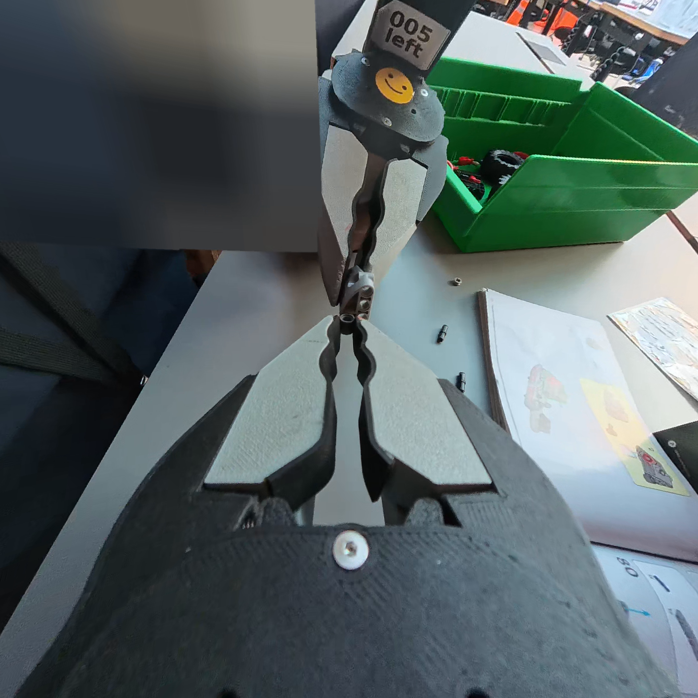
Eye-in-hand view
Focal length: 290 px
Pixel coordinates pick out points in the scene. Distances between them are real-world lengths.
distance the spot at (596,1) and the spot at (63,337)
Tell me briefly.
Best guess: 455.9 cm.
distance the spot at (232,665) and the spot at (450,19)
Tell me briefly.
Best guess: 25.0 cm.
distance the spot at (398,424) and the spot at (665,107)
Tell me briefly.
Best guess: 176.0 cm.
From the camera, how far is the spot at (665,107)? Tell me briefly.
I'd estimate 106.9 cm.
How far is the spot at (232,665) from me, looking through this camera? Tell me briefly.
The spot at (232,665) sits about 3.8 cm away.
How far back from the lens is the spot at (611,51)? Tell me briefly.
The depth is 269.6 cm.
